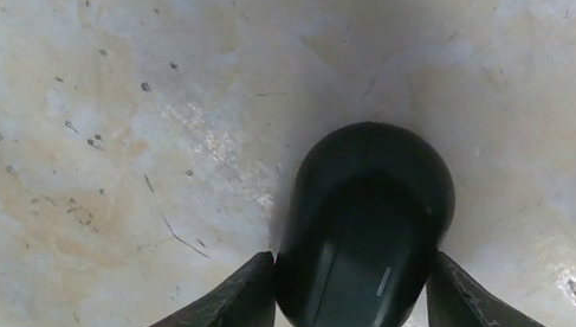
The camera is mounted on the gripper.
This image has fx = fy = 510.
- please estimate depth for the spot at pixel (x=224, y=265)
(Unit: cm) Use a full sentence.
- In camera coordinates, the spot at pixel (x=224, y=265) has a depth of 16.2 cm.
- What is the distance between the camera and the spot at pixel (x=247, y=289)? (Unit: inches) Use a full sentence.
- From where the picture was taken, the spot at pixel (x=247, y=289) is about 4.4 in away.
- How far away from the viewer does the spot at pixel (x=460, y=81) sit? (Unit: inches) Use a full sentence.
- The range from the camera to the spot at pixel (x=460, y=81) is 4.7 in.
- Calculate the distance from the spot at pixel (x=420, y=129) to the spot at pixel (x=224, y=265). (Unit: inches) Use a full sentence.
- The Euclidean distance from the spot at pixel (x=420, y=129) to the spot at pixel (x=224, y=265) measures 3.0 in.
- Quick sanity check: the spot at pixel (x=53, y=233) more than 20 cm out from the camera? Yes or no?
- no
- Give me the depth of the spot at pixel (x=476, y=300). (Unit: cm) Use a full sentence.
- In camera coordinates, the spot at pixel (x=476, y=300) has a depth of 9.8 cm.
